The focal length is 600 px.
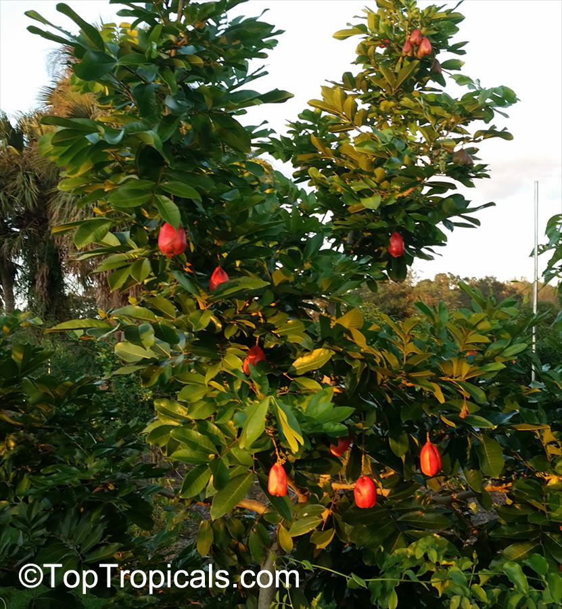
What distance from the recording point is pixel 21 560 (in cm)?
185

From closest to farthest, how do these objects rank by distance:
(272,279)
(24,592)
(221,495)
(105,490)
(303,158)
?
1. (221,495)
2. (272,279)
3. (105,490)
4. (303,158)
5. (24,592)

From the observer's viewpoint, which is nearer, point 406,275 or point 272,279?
point 272,279

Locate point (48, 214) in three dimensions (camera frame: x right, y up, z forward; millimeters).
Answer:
(-5260, 2041, 13648)

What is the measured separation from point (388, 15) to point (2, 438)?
2.56m

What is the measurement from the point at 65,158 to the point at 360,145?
46.7 inches

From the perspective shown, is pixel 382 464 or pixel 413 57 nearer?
pixel 382 464

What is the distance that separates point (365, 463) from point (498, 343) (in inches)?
20.0

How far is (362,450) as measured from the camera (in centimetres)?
177

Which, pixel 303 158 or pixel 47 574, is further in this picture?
pixel 303 158

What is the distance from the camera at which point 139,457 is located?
2.27m

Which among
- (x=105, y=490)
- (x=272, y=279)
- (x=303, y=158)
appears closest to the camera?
(x=272, y=279)

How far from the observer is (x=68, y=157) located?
131 centimetres

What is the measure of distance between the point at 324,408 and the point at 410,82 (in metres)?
2.07

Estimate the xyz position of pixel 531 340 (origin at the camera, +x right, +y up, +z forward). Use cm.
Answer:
(80, -11, 194)

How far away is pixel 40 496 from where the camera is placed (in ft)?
6.14

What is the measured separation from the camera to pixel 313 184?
99.7 inches

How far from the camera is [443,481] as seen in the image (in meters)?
2.22

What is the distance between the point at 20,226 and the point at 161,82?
14762 millimetres

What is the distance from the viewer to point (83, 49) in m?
1.30

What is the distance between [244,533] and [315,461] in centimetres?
45

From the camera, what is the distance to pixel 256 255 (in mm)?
1563

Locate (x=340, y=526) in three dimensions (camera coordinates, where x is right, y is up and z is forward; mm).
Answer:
(181, -675, 1841)
